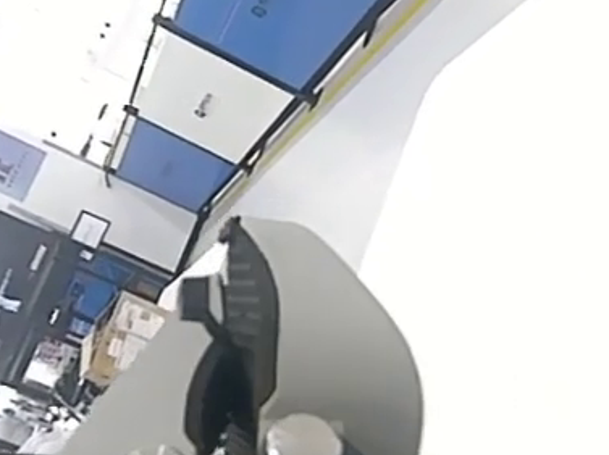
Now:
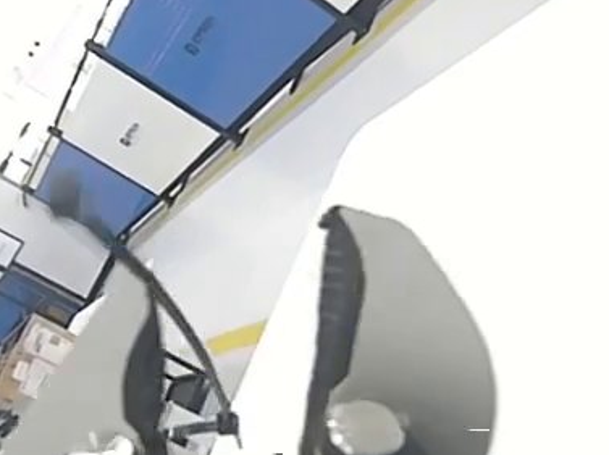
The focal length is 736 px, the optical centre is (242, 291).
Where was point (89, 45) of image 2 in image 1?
[157, 20]
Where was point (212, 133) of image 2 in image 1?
[286, 95]
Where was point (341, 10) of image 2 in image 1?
out of view
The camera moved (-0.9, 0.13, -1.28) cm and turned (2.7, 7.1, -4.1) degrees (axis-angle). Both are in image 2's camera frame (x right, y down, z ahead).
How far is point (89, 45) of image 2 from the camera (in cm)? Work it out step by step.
In image 1: (157, 20)
Lens distortion: small
Corrected for the turn = (157, 20) rotated by (-2.7, -7.1, 4.1) degrees = (84, 45)
Shift in x = 84 - 89 = -5 px, too small to triangulate
Depth by eye ~ 380.8 cm
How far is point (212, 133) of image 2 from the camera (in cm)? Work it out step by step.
In image 1: (286, 95)
Lens distortion: small
Corrected for the turn = (286, 95) rotated by (-2.7, -7.1, 4.1) degrees = (207, 132)
Shift in x = 207 - 212 = -5 px, too small to triangulate
Depth by eye ~ 407.0 cm
